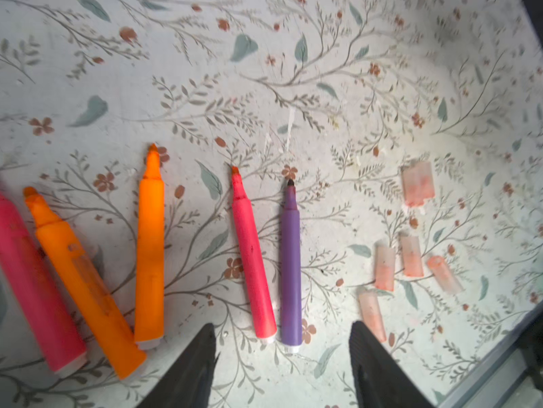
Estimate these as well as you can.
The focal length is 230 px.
Distance from camera to point (535, 275) minus distance to point (108, 147): what is it in millimetres? A rough figure will do. Just the number. 109
ok so point (124, 116) and point (425, 181), which one is further away from the camera in this shot point (425, 181)
Work out how far point (198, 350) is from the camera's viewpoint. Report lengths in millimetres. A rough figure will do. Just the number. 78
What's the camera's distance to point (532, 249) in millimetres? A rough figure will do. Just the number. 281
Give the depth of point (350, 59) relative to the camera. Report lengths in millimetres. A rough figure will do. Just the number. 245
